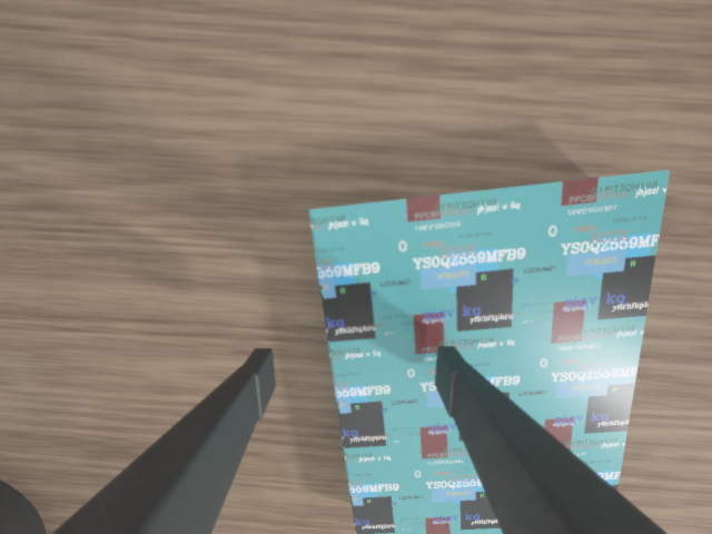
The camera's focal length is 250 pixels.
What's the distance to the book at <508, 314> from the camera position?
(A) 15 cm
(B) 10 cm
(B) 10 cm
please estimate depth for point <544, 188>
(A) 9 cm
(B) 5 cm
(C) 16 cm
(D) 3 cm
(A) 9 cm
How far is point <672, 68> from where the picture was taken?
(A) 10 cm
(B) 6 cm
(A) 10 cm
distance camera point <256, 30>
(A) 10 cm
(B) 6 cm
(A) 10 cm
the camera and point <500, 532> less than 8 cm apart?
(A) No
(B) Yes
(A) No
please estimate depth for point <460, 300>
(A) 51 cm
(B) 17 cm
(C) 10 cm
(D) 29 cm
(C) 10 cm
